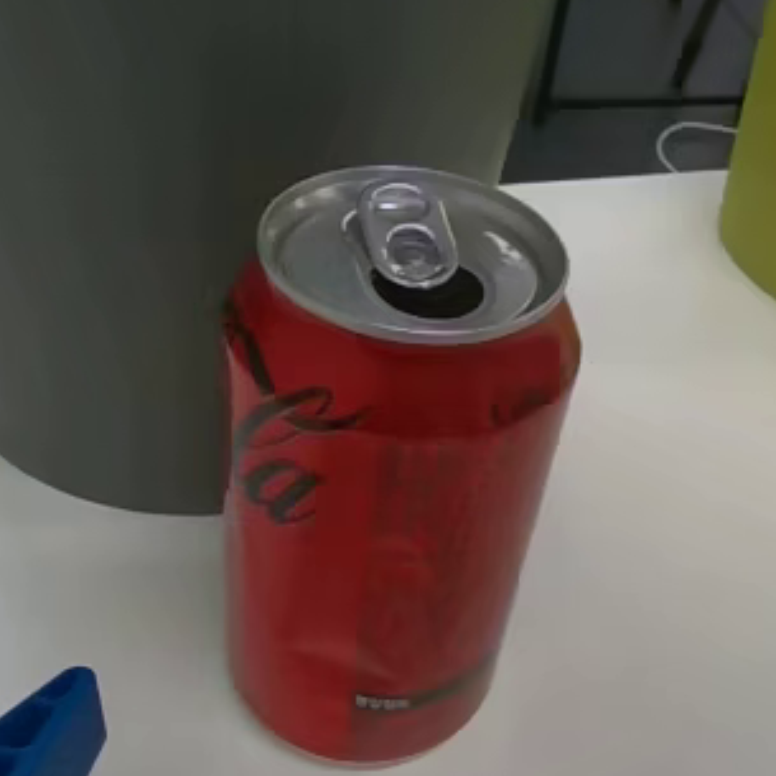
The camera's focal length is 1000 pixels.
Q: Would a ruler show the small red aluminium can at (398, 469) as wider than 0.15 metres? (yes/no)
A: No
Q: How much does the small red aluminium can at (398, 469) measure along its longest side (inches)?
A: 5.2 inches
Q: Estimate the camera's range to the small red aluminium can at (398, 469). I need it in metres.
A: 0.167 metres
